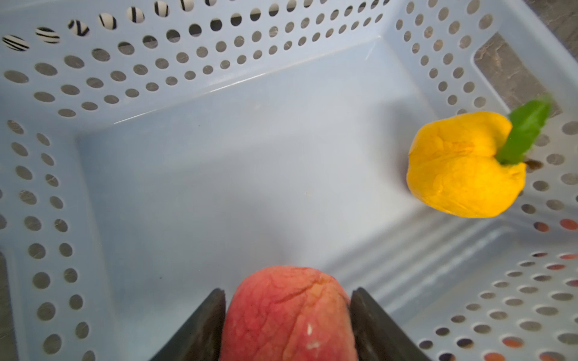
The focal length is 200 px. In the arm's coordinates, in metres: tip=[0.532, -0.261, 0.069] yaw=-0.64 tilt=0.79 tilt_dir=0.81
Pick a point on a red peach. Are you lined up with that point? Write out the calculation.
Red peach: pixel (287, 321)
Going straight down, the gripper lands at: (287, 296)
Gap right in the image: about -0.003 m
Gap up in the image: about -0.005 m
Image right, in the arm's axes = (cos(yaw), sin(yaw)) = (cos(-0.64), sin(-0.64)) = (0.802, -0.597)
Image up, in the arm's axes = (-sin(yaw), cos(yaw)) = (0.597, 0.802)
Move = gap right * image right + gap up * image up = -0.003 * (0.802, -0.597) + (-0.005) * (0.597, 0.802) = (-0.005, -0.002) m
New position = tip + move = (0.532, -0.261) + (-0.005, -0.002) = (0.527, -0.263) m
Length of the move = sqrt((-0.005)^2 + (-0.002)^2) = 0.005 m
Lined up (within 0.02 m)? 0.005 < 0.02, so yes
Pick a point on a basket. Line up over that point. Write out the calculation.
Basket: pixel (209, 129)
Going straight down, the gripper lands at: (287, 296)
Gap right in the image: about -0.060 m
Gap up in the image: about 0.111 m
Image right, in the arm's axes = (cos(yaw), sin(yaw)) = (cos(-0.64), sin(-0.64)) = (0.802, -0.597)
Image up, in the arm's axes = (-sin(yaw), cos(yaw)) = (0.597, 0.802)
Move = gap right * image right + gap up * image up = -0.060 * (0.802, -0.597) + 0.111 * (0.597, 0.802) = (0.018, 0.125) m
New position = tip + move = (0.532, -0.261) + (0.018, 0.125) = (0.550, -0.136) m
Length of the move = sqrt(0.018^2 + 0.125^2) = 0.126 m
Lined up already (within 0.02 m)? 0.126 >= 0.02, so no
